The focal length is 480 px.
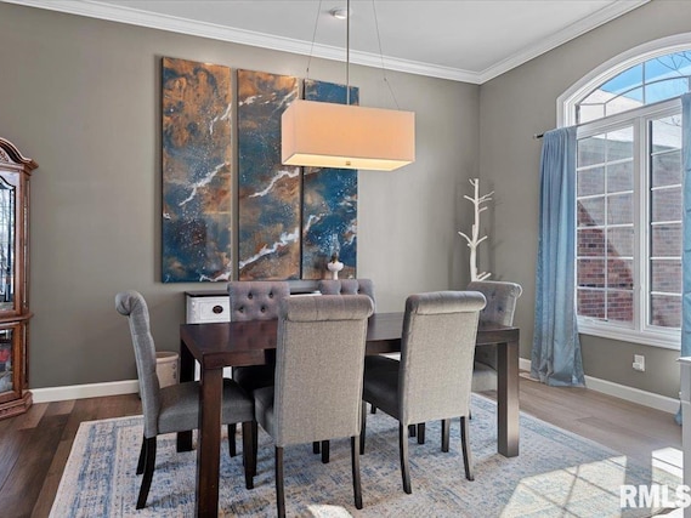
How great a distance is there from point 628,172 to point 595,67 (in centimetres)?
98

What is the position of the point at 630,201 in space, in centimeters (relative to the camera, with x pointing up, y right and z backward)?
(47, 234, -401)

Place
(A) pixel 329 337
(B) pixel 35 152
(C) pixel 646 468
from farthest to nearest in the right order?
(B) pixel 35 152
(C) pixel 646 468
(A) pixel 329 337

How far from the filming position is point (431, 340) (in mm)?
2402

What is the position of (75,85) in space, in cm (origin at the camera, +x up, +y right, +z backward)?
(142, -220, -384)

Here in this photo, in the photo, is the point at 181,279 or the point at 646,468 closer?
the point at 646,468

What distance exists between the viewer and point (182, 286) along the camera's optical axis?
165 inches

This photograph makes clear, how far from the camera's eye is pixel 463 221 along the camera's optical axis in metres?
5.50

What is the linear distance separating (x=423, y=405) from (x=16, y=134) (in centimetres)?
363

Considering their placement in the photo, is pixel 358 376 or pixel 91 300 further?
pixel 91 300

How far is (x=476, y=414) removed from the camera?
356 centimetres

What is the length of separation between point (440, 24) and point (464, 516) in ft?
12.7

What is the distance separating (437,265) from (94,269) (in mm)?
3432

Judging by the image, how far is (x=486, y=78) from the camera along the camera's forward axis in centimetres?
546

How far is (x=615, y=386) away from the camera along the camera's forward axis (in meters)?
4.04

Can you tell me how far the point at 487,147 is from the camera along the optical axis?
216 inches

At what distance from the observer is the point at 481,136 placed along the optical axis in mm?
5577

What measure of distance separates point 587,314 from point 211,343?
3496 mm

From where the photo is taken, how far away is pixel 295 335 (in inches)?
81.6

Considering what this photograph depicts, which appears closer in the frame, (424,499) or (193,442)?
(424,499)

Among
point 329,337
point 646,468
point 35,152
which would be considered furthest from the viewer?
point 35,152

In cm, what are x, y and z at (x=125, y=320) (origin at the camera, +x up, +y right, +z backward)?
(-52, -186, -400)

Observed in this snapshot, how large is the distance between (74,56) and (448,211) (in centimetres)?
389
